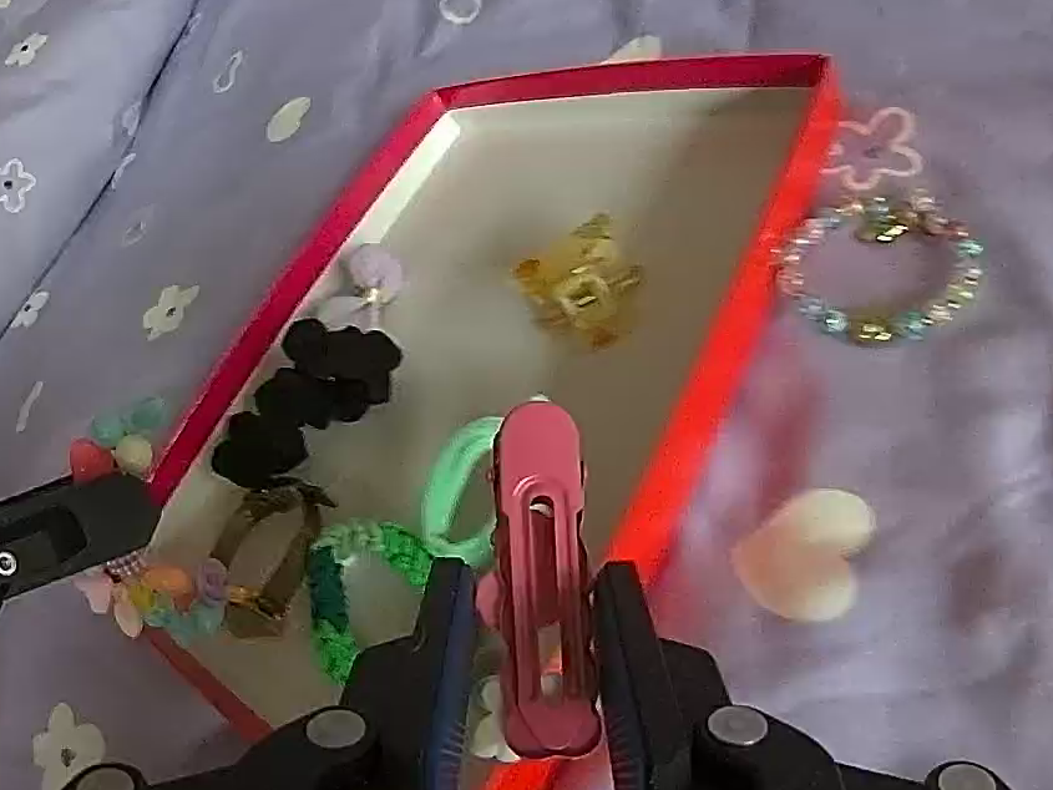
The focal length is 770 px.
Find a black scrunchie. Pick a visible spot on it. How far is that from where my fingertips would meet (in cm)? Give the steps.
Where the fingertips would meet: pixel (533, 594), depth: about 12.9 cm
Black scrunchie: pixel (339, 369), depth: about 26.9 cm
Forward = object depth - fingertip depth = 26.9 - 12.9 = 14.0 cm
Right of the fingertips: about -6.8 cm
Down from the fingertips: about -4.1 cm
Total distance = sqrt(forward^2 + right^2 + down^2) = sqrt(14.0^2 + (-6.8)^2 + (-4.1)^2) = 16.1 cm
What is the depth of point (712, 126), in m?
0.294
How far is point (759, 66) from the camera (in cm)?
26.9
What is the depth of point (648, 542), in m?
0.187
